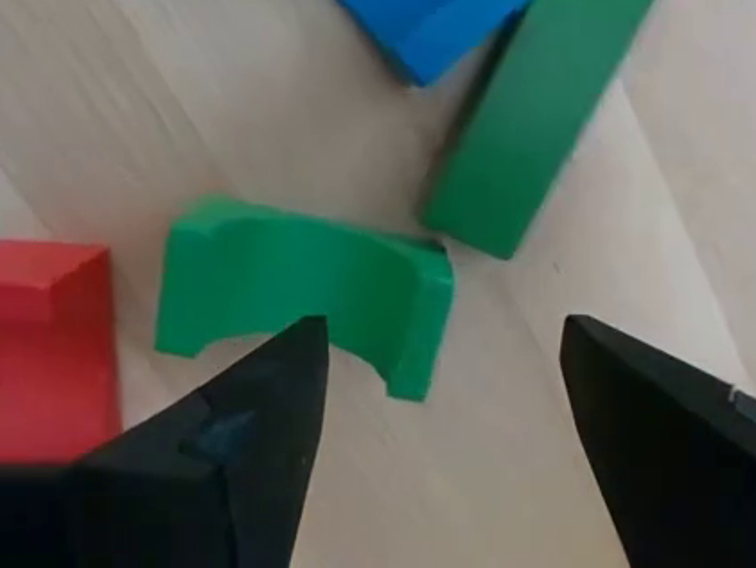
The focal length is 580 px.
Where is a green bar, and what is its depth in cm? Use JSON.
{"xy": [552, 83], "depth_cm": 12.4}
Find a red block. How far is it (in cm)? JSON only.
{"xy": [26, 344], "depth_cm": 13.1}
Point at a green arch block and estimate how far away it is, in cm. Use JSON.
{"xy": [304, 288], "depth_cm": 13.2}
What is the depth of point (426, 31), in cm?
10.8
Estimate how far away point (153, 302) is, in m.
0.151
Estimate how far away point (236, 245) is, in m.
0.125
